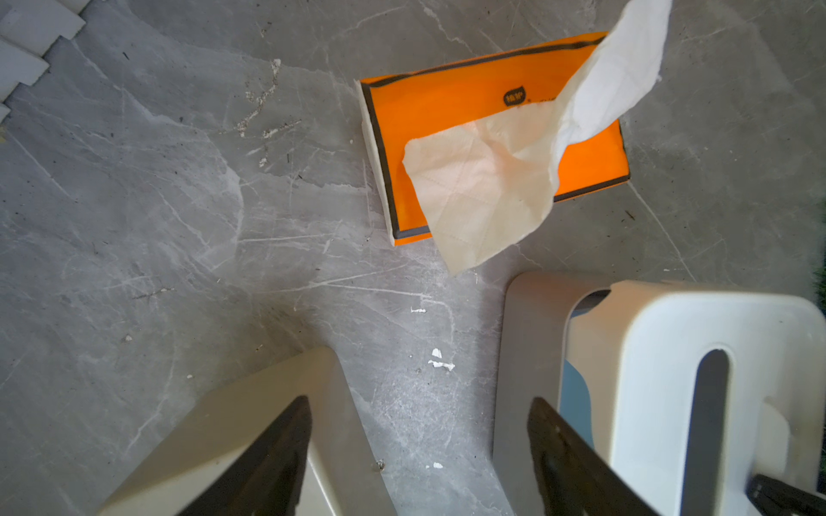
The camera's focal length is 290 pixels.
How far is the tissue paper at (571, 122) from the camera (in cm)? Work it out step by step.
Physical span: about 12.5 cm
Opposite edges: (425, 215), (659, 66)
Apparent span = sqrt((659 - 425)^2 + (215 - 66)^2) = 277 px
Depth = focal length * physical span / apparent span = 290 * 12.5 / 277 = 13.1 cm
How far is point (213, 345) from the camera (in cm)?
22.3
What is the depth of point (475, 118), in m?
0.15
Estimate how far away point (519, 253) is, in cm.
25.3
